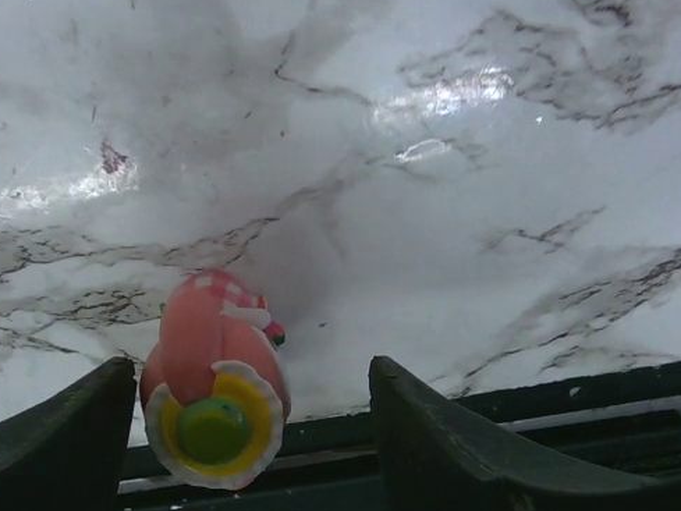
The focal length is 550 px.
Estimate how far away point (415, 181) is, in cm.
15.5
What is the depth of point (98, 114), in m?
0.14
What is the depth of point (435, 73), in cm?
13.9
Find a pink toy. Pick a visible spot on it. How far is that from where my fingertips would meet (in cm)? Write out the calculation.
Where the fingertips would meet: pixel (250, 372), depth ≈ 14.9 cm
Pink toy: pixel (215, 394), depth ≈ 12.6 cm
Ahead = object depth − fingertip depth = 12.6 − 14.9 = -2.3 cm
Right of the fingertips ≈ -0.7 cm
Down from the fingertips ≈ 0.2 cm
Straight-line distance = √(ahead² + right² + down²) = √((-2.3)² + (-0.7)² + 0.2²) = 2.4 cm
